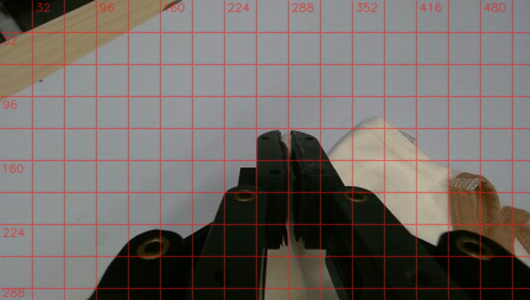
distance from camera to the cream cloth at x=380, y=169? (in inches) About 7.2in.
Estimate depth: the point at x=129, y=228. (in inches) About 6.4in.
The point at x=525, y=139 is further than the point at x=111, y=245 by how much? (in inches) About 1.6in.
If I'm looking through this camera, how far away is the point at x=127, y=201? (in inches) About 6.7in.
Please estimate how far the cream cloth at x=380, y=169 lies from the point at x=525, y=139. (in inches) About 4.6in.
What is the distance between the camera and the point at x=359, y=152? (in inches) About 7.5in.
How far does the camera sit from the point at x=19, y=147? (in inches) About 7.3in.
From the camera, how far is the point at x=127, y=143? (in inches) About 7.5in.
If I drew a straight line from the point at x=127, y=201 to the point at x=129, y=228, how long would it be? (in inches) About 0.7in.
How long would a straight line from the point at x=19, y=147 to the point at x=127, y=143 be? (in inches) About 2.9in.
